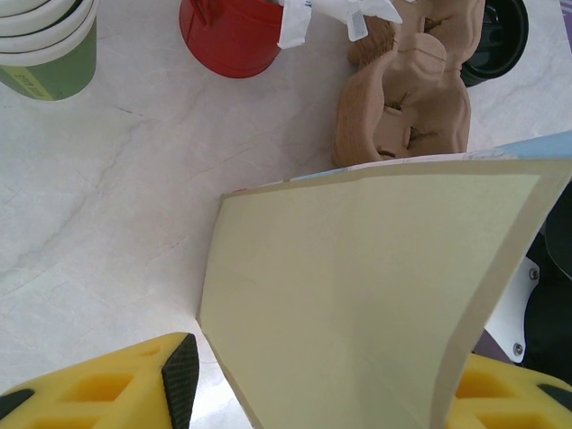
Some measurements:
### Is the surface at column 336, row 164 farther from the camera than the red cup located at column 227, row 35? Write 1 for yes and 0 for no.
1

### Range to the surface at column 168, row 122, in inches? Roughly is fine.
Around 12 in

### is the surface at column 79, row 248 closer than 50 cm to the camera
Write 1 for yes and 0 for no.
1

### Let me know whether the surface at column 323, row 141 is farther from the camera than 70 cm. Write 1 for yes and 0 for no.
0

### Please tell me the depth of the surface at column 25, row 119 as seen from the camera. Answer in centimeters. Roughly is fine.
Around 25 cm

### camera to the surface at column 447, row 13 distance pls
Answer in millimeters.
Around 321 mm

